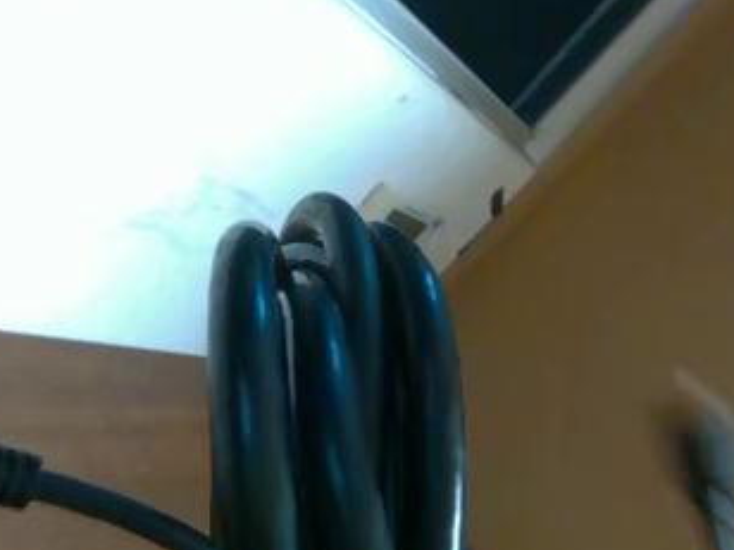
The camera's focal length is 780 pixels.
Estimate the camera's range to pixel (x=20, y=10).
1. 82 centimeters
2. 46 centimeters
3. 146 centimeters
2

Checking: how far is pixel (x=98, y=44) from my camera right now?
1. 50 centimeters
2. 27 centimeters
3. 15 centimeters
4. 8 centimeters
1

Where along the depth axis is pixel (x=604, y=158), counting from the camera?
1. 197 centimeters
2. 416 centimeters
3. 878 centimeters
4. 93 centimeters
4

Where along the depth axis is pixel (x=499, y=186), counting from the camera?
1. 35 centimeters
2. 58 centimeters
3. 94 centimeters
3

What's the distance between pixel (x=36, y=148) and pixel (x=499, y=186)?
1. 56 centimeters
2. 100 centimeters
1

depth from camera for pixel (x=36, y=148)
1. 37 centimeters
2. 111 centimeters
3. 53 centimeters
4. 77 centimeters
3

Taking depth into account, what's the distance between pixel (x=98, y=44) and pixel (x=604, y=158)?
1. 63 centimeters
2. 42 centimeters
1

